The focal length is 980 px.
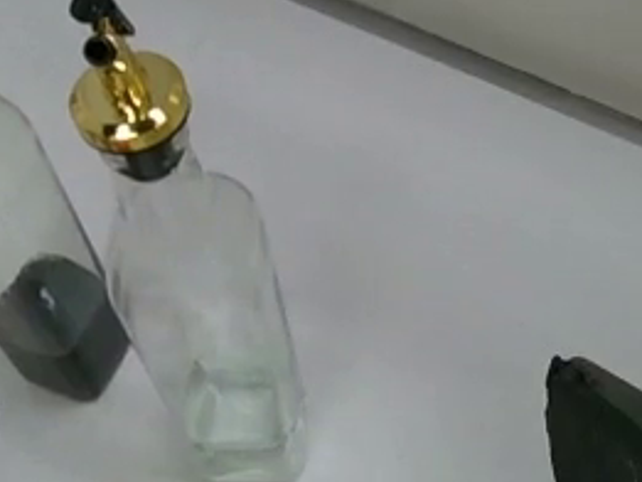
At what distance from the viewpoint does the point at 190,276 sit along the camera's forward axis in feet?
1.109

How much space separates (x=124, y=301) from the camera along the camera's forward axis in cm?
35.8

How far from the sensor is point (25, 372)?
51.3cm

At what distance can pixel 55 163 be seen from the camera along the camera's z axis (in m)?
0.610

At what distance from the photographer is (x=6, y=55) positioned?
66.8cm

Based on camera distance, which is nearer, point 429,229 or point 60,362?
point 60,362

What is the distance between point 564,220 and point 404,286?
0.101m

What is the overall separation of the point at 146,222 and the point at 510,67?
0.375 meters

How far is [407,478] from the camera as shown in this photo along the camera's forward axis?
48.2 cm

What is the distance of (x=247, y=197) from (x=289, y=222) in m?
0.216

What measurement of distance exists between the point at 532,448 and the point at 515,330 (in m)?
0.067

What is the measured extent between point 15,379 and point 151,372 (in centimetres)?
16.1

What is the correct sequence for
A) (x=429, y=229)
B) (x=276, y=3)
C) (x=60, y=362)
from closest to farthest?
(x=60, y=362), (x=429, y=229), (x=276, y=3)

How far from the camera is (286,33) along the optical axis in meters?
0.657

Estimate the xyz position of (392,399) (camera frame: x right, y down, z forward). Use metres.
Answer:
(0.037, 0.082, 0.505)

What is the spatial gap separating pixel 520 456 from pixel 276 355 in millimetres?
156

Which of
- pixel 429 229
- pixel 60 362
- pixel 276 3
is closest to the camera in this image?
pixel 60 362

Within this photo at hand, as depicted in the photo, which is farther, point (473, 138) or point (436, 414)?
point (473, 138)

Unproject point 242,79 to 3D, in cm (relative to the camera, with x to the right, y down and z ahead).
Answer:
(-5.2, -10.5, 63.7)

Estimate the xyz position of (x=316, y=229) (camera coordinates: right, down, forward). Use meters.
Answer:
(-0.003, -0.006, 0.567)

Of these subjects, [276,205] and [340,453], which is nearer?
[340,453]

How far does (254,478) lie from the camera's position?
18.86 inches

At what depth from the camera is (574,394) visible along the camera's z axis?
13.6 centimetres
